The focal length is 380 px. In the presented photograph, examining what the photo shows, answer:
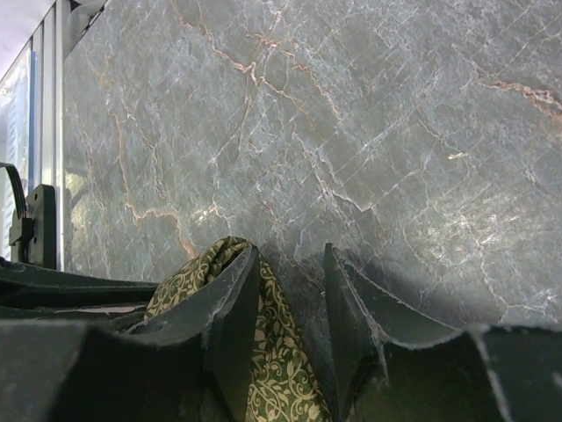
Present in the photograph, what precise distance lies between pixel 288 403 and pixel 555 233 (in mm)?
109

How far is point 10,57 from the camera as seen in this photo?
47.1 centimetres

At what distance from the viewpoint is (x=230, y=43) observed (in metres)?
0.22

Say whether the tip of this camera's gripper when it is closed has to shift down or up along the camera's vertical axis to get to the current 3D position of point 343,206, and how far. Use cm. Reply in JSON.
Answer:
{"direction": "up", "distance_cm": 1.9}

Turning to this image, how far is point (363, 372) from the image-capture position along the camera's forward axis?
0.08 m

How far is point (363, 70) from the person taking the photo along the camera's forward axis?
15.8cm

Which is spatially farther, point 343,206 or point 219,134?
point 219,134

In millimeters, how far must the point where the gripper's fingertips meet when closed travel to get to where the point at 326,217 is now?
23

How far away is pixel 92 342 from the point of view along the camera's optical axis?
3.7cm

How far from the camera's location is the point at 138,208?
252mm

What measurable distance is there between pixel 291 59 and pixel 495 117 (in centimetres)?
10.0

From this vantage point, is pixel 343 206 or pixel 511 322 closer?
pixel 511 322

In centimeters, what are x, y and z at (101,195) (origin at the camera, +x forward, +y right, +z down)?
(28.8, -13.4, -1.1)

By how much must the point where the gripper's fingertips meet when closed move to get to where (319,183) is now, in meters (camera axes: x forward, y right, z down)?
(0.014, 0.012, -0.029)

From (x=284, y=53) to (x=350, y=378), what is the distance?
154 millimetres

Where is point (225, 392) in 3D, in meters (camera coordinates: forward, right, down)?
(0.085, -0.012, 0.041)

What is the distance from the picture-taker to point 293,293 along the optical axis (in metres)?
0.16

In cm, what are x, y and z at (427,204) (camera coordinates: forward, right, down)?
(13.3, 5.2, -0.2)

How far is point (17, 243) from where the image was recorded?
1.126 feet

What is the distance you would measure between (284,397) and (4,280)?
0.11 meters

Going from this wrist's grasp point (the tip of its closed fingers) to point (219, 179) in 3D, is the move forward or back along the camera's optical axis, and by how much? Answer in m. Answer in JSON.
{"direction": "forward", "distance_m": 0.056}

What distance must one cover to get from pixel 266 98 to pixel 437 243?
0.11 m

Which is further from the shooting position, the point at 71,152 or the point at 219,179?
the point at 71,152

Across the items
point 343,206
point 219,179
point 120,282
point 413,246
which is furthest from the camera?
point 219,179

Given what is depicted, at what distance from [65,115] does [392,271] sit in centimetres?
34.2

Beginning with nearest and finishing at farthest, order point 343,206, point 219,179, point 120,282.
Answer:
point 343,206, point 120,282, point 219,179

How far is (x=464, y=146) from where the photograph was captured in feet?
0.42
